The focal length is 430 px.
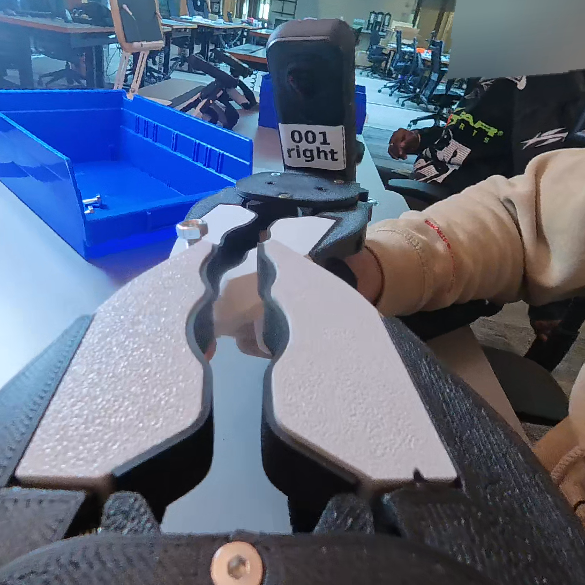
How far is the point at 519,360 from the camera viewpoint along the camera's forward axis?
0.53 m

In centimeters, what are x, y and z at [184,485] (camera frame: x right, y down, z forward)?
(-2.0, 3.3, 7.5)

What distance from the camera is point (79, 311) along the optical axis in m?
0.33

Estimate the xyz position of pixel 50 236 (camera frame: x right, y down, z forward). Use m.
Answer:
(-0.252, -0.058, 0.415)

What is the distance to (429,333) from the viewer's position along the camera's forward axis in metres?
0.40

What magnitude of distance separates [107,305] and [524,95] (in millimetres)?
894

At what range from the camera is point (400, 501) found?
6.5 cm

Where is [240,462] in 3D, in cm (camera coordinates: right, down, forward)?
(-3.3, 9.8, 25.3)

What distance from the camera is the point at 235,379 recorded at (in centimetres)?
30.7

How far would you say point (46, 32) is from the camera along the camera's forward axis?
280.3 centimetres

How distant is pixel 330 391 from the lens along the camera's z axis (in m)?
0.08

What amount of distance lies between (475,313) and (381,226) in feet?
0.45

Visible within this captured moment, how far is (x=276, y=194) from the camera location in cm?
23.6

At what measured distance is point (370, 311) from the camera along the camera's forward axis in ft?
0.33
